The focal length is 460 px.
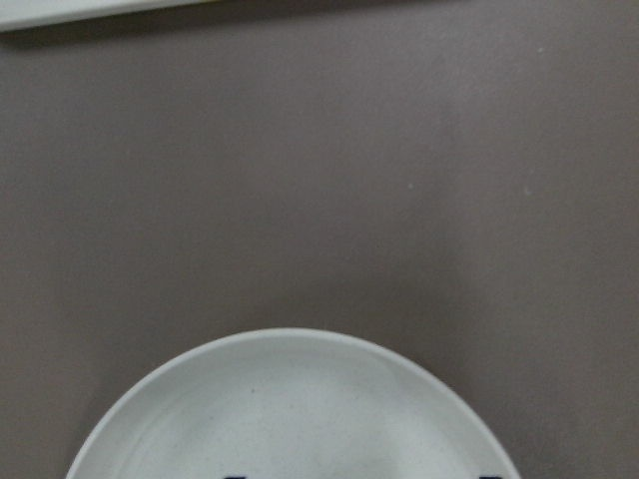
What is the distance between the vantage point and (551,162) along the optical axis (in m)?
0.215

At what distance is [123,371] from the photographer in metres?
0.222

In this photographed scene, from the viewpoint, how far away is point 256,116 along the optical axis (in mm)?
230

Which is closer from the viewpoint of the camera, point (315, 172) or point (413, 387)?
point (413, 387)

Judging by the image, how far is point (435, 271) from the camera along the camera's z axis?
0.700 ft

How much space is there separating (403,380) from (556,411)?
0.073 metres

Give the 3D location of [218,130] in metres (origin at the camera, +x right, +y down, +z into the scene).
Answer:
(-0.051, -0.054, 0.231)

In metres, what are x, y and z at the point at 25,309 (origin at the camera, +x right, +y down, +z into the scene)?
(-0.147, 0.036, 0.230)

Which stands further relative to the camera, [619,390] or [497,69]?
[497,69]

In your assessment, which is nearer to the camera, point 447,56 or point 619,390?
point 619,390

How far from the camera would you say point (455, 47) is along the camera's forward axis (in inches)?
8.85

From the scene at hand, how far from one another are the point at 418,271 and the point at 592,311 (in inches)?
3.08

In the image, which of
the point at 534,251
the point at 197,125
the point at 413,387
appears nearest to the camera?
the point at 413,387

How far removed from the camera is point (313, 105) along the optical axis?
0.228 metres

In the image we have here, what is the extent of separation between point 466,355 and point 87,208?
0.197 m

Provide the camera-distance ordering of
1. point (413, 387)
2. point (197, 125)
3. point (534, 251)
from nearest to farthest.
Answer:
point (413, 387), point (534, 251), point (197, 125)

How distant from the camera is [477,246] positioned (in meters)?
0.213

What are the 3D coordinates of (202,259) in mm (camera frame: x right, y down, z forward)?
(-58, 11, 224)

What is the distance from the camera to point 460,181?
21.7 cm

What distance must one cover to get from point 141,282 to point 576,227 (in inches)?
8.14

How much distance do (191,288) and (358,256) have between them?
0.270ft

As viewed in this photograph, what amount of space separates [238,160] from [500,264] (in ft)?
0.441

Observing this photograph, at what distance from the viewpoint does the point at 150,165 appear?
23.2 cm
